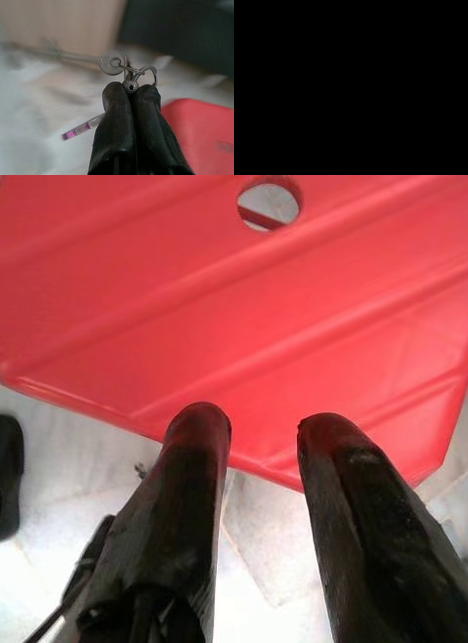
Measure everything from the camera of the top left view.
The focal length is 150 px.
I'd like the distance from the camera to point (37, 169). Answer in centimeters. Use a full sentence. The camera is separated from point (37, 169) by 60.9 centimeters.
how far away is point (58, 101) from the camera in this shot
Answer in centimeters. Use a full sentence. From the lens, point (58, 101) is about 79.4 centimeters away.
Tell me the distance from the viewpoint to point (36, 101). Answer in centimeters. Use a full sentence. From the lens, point (36, 101) is about 77.7 centimeters away.
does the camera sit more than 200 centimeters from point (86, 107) No
